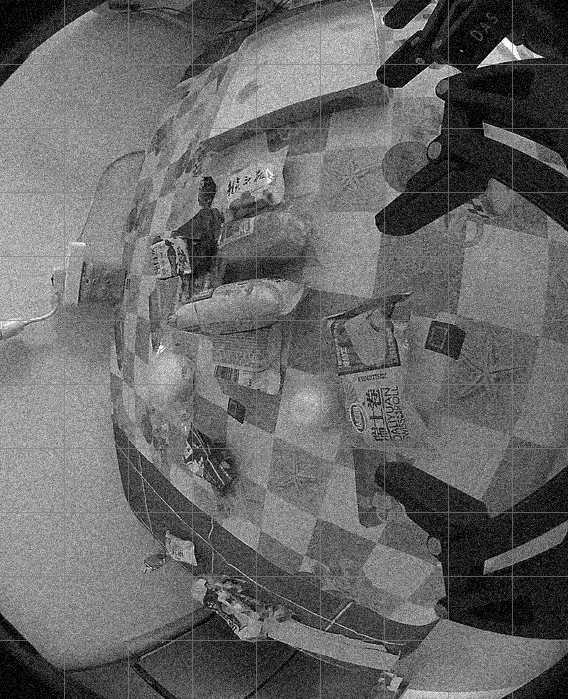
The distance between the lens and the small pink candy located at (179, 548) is 34 centimeters.
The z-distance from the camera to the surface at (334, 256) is 20 centimeters.
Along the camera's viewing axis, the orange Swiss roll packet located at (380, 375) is 15 centimeters out.
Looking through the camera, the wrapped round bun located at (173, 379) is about 27 centimeters away.
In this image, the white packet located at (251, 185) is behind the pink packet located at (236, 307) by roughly 4 centimeters.
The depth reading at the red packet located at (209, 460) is 24 centimeters.
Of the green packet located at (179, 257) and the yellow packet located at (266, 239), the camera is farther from the green packet.
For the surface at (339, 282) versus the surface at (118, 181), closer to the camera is the surface at (339, 282).
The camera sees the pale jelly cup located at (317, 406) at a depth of 18 centimeters.
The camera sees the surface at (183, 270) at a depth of 24 centimeters.
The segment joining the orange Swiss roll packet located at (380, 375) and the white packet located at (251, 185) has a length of 20 centimeters.
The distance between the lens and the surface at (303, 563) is 23 centimeters.
